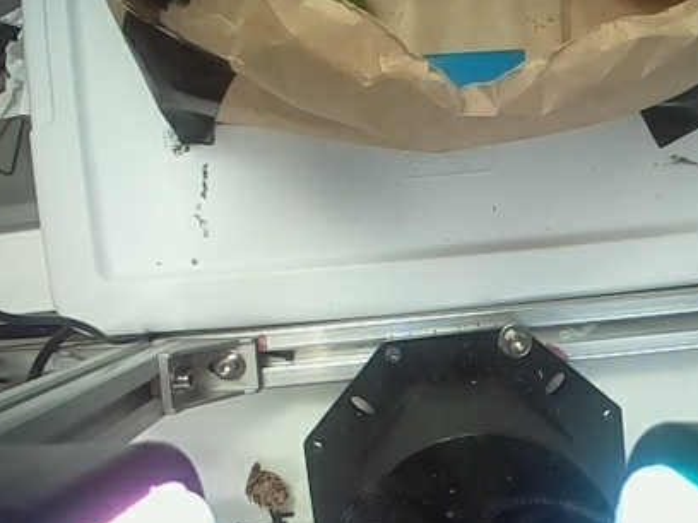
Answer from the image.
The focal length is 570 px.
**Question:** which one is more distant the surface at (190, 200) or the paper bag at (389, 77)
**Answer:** The surface at (190, 200), by depth.

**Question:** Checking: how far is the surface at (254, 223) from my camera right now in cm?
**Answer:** Roughly 30 centimetres.

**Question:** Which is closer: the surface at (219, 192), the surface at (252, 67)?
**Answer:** Pretty sure it's the surface at (252, 67).

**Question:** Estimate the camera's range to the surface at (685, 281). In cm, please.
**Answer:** Roughly 27 centimetres.

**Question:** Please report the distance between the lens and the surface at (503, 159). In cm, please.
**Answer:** The camera is 28 centimetres from the surface at (503, 159).

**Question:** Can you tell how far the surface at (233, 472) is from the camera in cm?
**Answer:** Somewhere near 32 centimetres.

